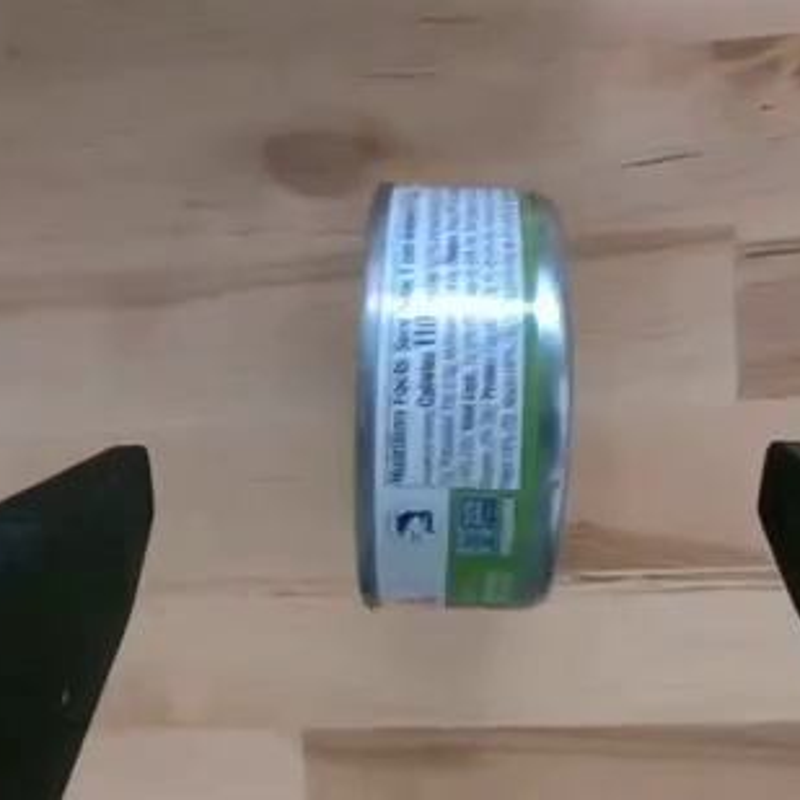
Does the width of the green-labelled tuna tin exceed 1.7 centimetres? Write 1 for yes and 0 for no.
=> 1
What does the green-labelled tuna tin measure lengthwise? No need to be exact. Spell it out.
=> Seven centimetres
